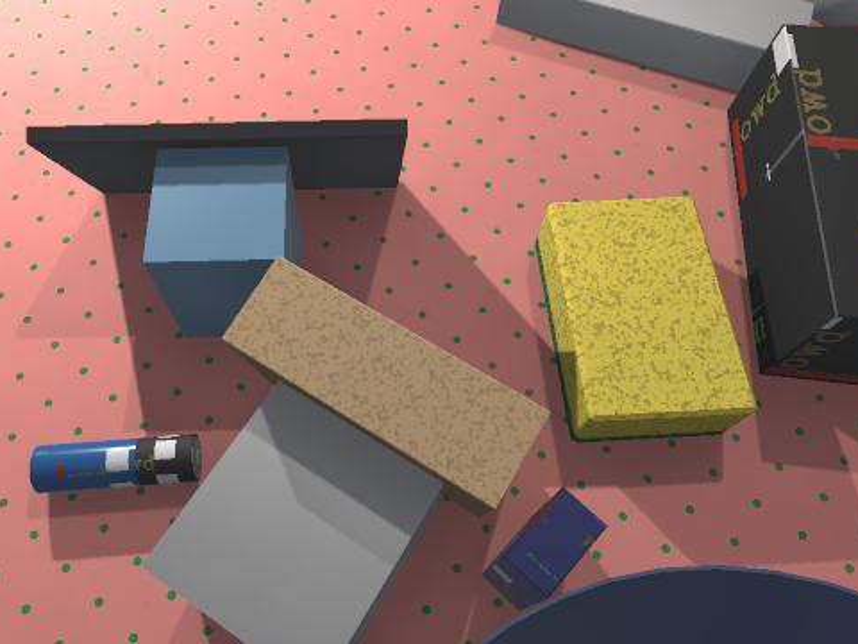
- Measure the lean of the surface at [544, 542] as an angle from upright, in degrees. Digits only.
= 90
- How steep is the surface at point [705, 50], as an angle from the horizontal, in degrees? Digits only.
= 90
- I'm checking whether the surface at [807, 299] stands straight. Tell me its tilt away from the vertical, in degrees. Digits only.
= 0
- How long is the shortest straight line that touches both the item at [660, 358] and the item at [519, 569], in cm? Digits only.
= 4
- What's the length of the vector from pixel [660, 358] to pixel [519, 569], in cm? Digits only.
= 12
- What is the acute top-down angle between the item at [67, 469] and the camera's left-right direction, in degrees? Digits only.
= 7
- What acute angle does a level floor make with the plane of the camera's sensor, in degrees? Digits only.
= 26
